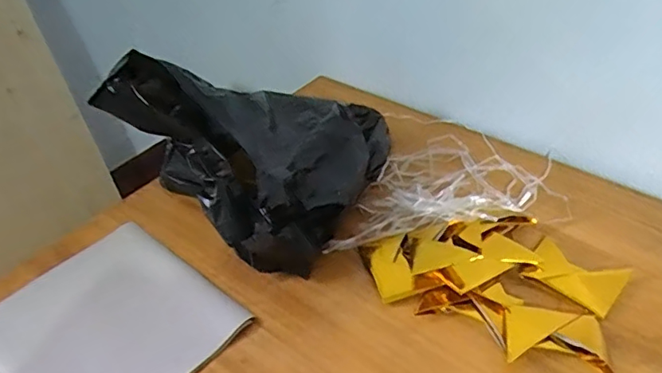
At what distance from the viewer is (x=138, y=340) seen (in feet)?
1.895

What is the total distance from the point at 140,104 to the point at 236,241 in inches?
7.72

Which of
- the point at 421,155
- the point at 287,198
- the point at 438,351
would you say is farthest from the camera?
the point at 421,155

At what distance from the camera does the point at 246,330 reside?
574 mm

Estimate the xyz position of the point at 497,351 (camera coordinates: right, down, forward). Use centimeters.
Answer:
(16.7, 16.5, 54.0)

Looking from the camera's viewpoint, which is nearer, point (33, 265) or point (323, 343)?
point (323, 343)

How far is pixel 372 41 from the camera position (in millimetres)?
1061

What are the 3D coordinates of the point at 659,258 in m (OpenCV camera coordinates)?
(0.371, 0.082, 0.611)

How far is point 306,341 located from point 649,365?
0.333 meters

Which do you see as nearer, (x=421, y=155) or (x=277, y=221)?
(x=277, y=221)

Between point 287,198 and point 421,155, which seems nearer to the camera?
point 287,198

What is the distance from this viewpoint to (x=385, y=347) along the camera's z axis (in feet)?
1.802

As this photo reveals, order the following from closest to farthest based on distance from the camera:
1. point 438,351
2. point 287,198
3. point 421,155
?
point 438,351, point 287,198, point 421,155

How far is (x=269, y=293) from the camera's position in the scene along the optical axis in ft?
2.002

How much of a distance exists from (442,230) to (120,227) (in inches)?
15.84

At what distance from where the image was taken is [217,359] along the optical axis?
0.552 metres

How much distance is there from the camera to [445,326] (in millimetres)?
566

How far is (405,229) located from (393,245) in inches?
1.02

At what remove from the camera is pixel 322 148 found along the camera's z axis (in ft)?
2.275

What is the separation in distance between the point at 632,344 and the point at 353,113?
1.412 ft

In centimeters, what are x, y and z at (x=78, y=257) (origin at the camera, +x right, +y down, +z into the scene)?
(-30.1, 8.4, 64.6)

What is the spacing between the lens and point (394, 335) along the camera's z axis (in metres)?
0.559

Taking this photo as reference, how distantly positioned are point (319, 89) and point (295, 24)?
230mm
